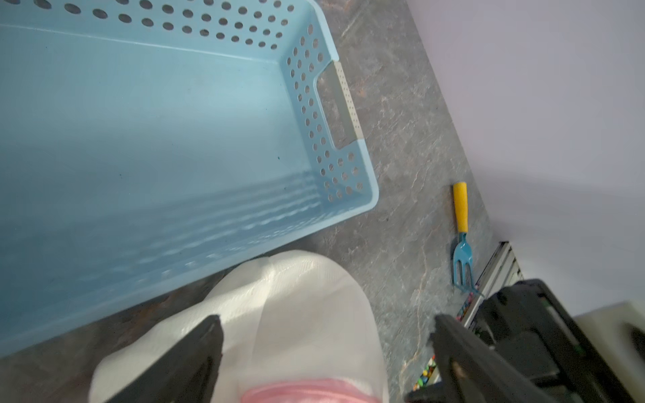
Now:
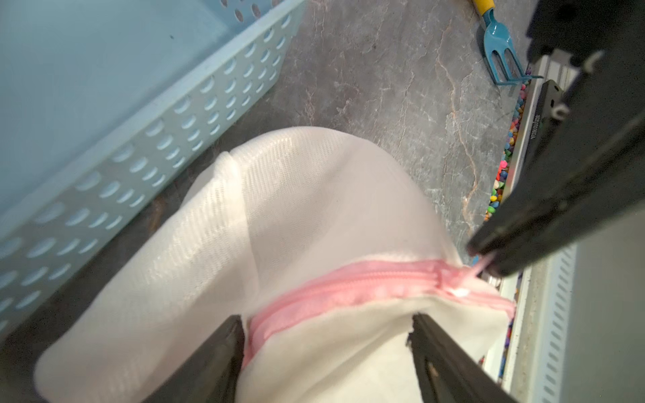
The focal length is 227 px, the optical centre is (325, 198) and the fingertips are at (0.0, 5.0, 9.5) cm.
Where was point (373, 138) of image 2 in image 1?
[361, 281]
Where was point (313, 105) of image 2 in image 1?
[335, 239]
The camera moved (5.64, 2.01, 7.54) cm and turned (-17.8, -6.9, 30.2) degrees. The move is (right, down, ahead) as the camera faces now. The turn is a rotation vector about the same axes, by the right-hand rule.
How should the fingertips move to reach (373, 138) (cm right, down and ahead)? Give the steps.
In image 1: (361, 281)
Lens distortion: small, but non-square pixels can throw off triangulation
Estimated depth ≈ 22.2 cm
Right of the camera ≈ 4.7 cm
Down from the camera ≈ -5.5 cm
From the fingertips = (right, down, depth) - fingertips = (4.7, -5.5, 22.2) - (0.0, 5.0, 9.5) = (4.7, -10.5, 12.7) cm
Between the fingers? no
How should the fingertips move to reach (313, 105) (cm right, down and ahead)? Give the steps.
In image 1: (335, 239)
Lens distortion: small
With the camera's turn undone = (335, 239) rotated by (17.8, 6.9, -30.2) degrees = (363, 153)
Shift in x = 363 - 313 = 50 px
Pixels from centre = 363 - 325 = 38 px
Depth = (focal length × move right - pixels from centre × move ahead) / shift = (227 × 5.64 - 38 × 7.54) / 50 = (1280.28 - 286.52) / 50 = 993.76 / 50 = 19.9 cm
Right of the camera ≈ -1.0 cm
Down from the camera ≈ -7.7 cm
From the fingertips = (right, down, depth) - fingertips = (-1.0, -7.7, 19.9) - (0.0, 5.0, 9.5) = (-1.0, -12.7, 10.4) cm
Between the fingers? no
